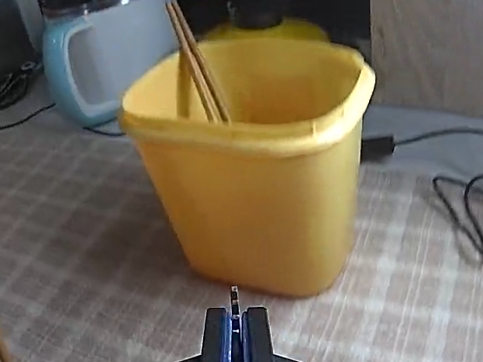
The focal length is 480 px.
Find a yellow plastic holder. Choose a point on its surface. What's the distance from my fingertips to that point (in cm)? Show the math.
Where the fingertips would meet: pixel (241, 330), depth ≈ 12.9 cm
Yellow plastic holder: pixel (260, 192), depth ≈ 25.9 cm
Ahead = object depth - fingertip depth = 25.9 - 12.9 = 13.0 cm
Right of the fingertips ≈ 1.1 cm
Down from the fingertips ≈ -4.0 cm
Distance = sqrt(ahead^2 + right^2 + down^2) = sqrt(13.0^2 + 1.1^2 + (-4.0)^2) = 13.6 cm
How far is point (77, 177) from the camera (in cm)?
48.3
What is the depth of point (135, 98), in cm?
29.2
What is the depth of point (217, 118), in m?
0.327
